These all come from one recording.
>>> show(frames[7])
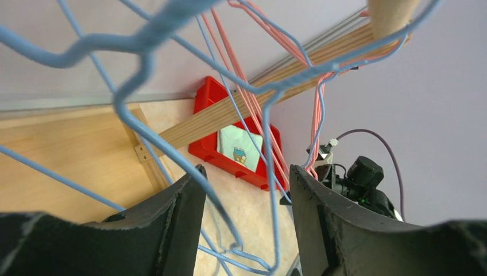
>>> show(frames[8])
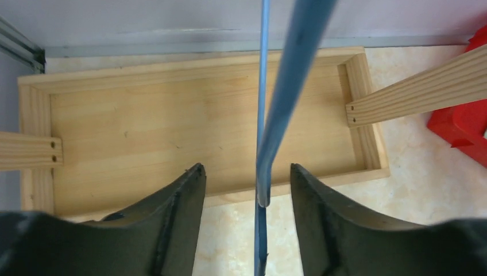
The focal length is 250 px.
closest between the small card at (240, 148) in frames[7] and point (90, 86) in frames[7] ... Point (90, 86) in frames[7].
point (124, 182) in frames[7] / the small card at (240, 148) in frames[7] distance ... 45.2cm.
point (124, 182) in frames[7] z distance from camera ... 54.6cm.
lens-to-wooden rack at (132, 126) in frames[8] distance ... 42.6cm.
